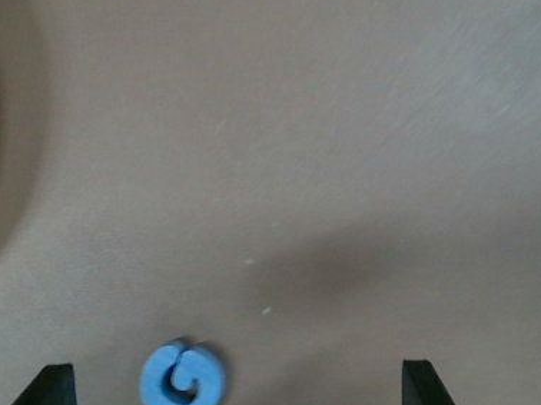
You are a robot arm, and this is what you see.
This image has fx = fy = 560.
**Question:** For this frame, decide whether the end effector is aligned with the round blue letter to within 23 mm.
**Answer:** No.

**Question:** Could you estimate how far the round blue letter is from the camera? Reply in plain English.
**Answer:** About 215 mm from the camera.

